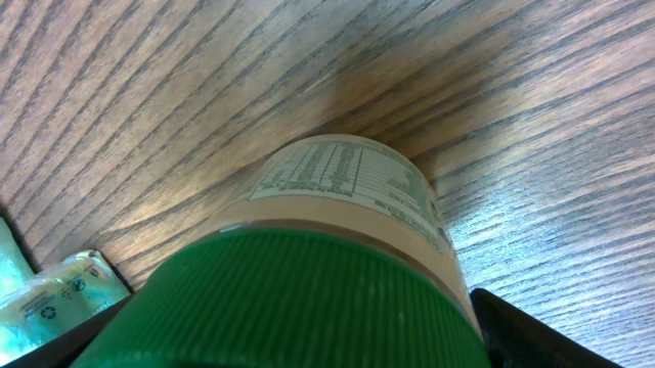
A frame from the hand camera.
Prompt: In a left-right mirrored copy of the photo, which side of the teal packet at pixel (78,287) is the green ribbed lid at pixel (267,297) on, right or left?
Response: Left.

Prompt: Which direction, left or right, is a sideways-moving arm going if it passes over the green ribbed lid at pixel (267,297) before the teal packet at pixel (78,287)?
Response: Left.

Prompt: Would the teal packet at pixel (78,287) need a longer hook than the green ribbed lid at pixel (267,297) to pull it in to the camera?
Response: Yes.

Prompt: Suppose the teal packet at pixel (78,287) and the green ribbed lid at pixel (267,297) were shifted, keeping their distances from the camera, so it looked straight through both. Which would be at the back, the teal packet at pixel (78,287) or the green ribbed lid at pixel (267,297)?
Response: The teal packet.

